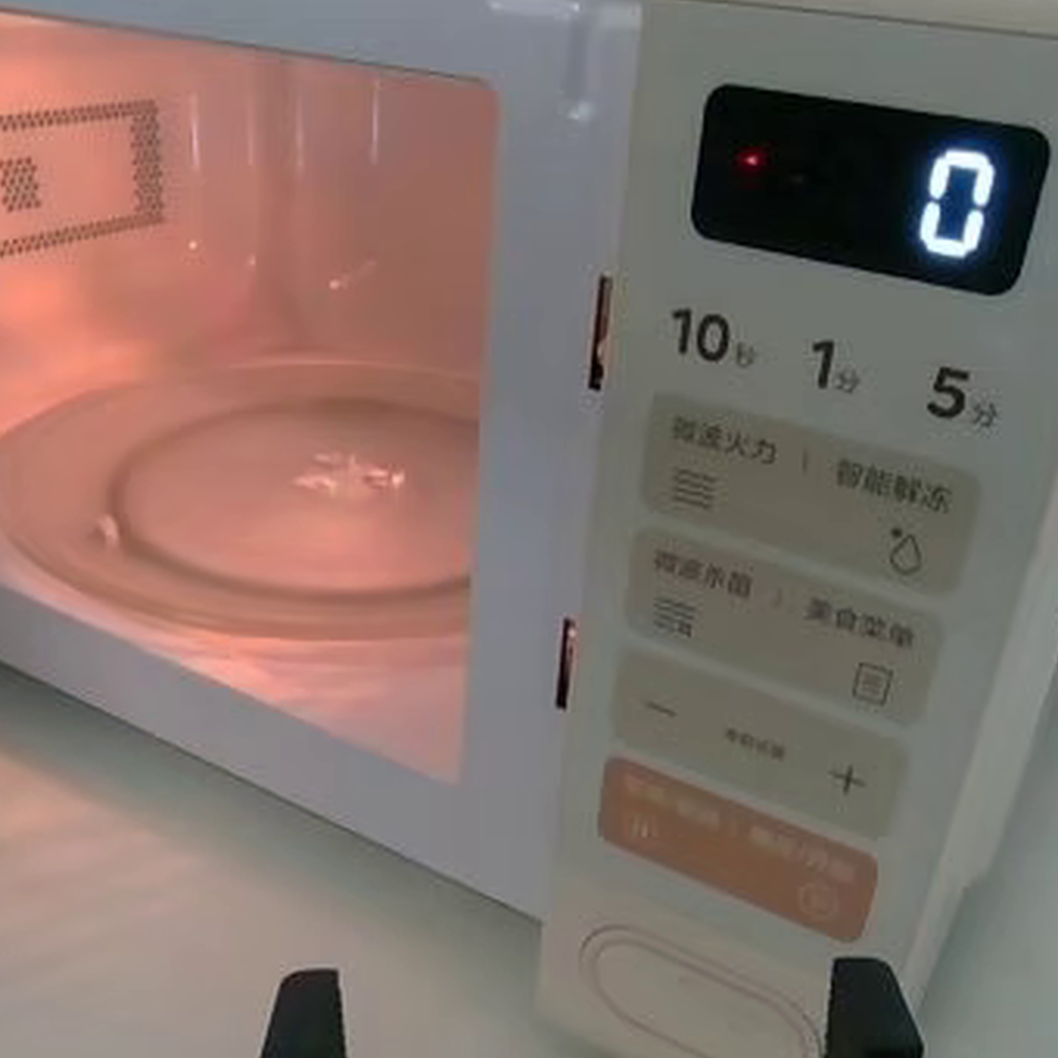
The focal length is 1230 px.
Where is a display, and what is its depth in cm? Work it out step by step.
Pixel: (919, 197)
Opposite edges: (697, 163), (1032, 214)
Span in pixels = √((1032 − 697)² + (214 − 163)²) = 339 px
Physical span ≈ 5.2 cm
Distance from the camera = focal length × physical span ÷ span in pixels = 1230 × 5.2 ÷ 339 = 18.9 cm
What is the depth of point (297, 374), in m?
0.586
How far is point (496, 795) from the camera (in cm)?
27.9
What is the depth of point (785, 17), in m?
0.182
